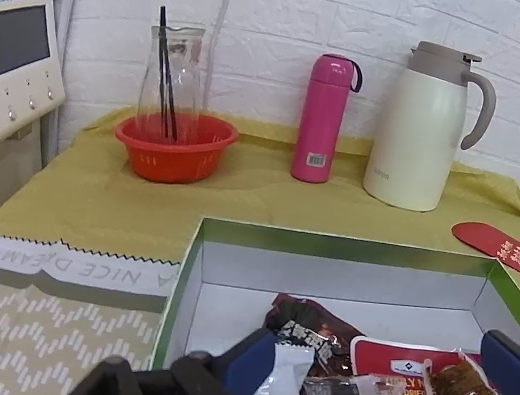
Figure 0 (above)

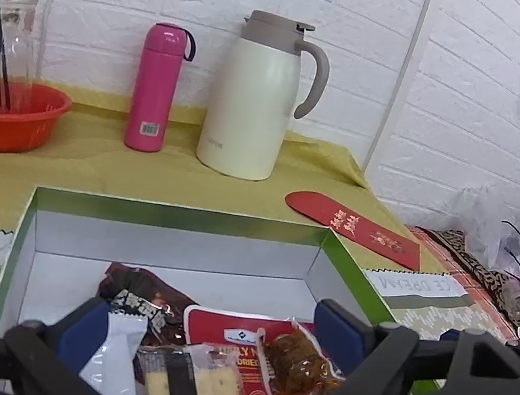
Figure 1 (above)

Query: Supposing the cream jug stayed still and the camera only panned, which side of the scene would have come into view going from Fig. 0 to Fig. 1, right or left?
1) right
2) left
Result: 1) right
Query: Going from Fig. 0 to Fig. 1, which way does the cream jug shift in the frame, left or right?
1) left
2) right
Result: 1) left
